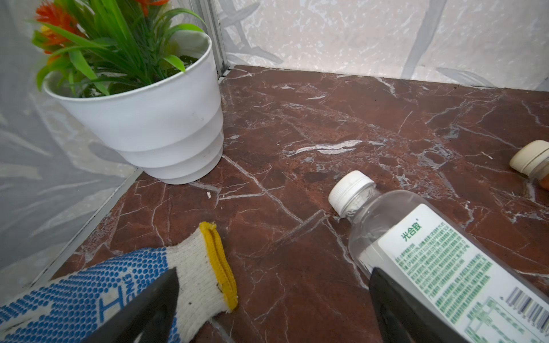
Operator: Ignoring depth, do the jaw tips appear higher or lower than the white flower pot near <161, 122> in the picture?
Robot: The jaw tips are lower in the picture.
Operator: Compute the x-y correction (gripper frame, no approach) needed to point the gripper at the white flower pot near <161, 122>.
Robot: Go 0.084 m left and 0.053 m up.
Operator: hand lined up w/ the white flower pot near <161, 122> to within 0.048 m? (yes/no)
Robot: No.
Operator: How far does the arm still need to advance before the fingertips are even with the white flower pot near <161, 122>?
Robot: I'd say 0.087 m.
